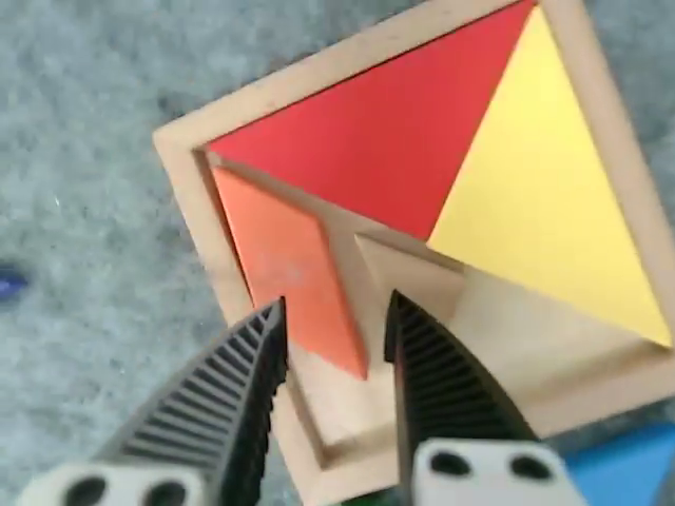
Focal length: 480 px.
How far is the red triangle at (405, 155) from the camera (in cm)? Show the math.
Actual span ~ 4.6 cm
Edges: (367, 70), (435, 219)
Apparent span = sqrt((435 - 367)**2 + (219 - 70)**2) = 164 px
Distance = focal length * actual span / apparent span = 480 * 4.6 / 164 = 13.5 cm
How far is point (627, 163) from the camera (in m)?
0.132
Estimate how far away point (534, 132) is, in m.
0.131
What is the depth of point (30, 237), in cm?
16.4
